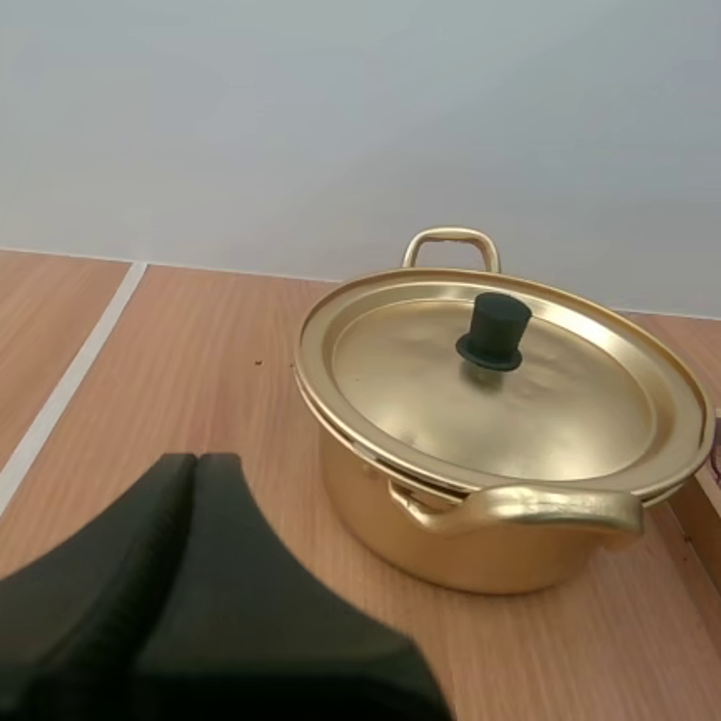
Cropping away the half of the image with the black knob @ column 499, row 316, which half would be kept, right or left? left
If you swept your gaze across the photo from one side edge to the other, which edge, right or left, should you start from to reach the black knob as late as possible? left
